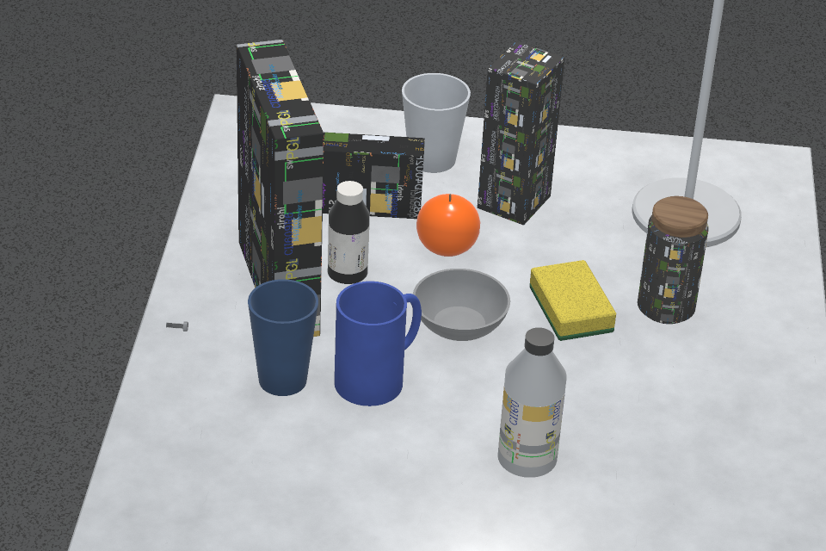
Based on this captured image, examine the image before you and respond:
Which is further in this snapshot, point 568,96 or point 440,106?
point 568,96

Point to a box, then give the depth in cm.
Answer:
(520, 132), 246.6 cm

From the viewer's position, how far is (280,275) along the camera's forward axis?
7.500ft

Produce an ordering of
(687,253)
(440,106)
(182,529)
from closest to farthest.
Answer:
(182,529) → (687,253) → (440,106)

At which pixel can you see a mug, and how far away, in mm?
(372, 342), 2210 mm

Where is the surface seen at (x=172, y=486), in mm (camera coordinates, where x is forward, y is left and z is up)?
(2153, 252, -221)

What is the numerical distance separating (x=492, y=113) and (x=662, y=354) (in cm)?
36.1

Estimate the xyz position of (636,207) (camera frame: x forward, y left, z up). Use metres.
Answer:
(2.557, -0.278, 0.084)

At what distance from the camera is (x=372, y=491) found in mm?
2161

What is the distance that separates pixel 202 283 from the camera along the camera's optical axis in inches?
95.44

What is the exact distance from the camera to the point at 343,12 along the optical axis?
14.322 feet

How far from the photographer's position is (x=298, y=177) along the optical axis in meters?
2.211

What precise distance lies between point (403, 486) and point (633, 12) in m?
2.431

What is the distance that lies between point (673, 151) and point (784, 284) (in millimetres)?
293

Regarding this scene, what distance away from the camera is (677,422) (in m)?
2.267

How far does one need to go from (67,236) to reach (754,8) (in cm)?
163.2

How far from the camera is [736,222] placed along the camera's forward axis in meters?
2.542

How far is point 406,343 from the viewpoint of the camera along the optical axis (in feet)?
7.560

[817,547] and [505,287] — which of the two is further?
[505,287]
